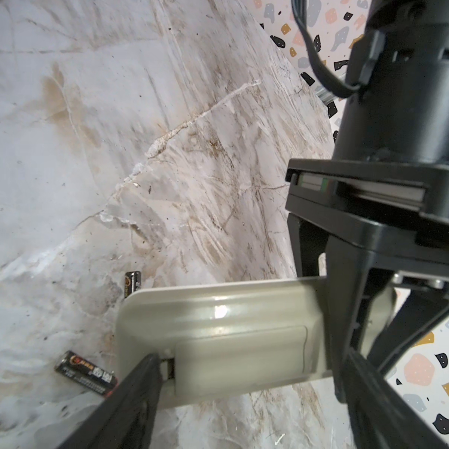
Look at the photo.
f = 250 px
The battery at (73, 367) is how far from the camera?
134 millimetres.
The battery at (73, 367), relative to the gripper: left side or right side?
Left.
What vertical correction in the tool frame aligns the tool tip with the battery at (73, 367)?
Down by 37 millimetres.
